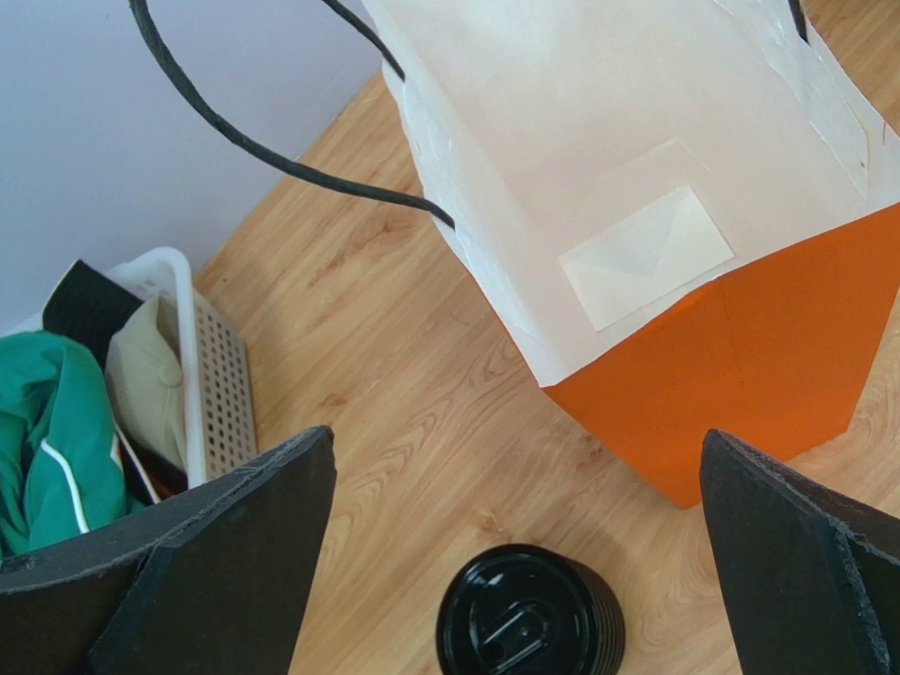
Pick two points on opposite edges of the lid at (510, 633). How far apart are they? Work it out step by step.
Real size ≈ 8.5 cm
Opposite edges: (437, 633), (595, 633)
Size in the image = 595 - 437 = 158 px
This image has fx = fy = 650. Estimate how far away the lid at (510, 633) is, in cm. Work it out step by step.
Distance = focal length × real size / size in the image = 650 × 8.5 / 158 = 35.0 cm
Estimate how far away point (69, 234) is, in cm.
55.7
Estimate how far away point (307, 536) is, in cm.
12.9
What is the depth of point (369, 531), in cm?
49.2
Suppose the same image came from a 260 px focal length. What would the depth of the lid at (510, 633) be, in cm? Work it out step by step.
Distance = focal length × real size / size in the image = 260 × 8.5 / 158 = 14.0 cm
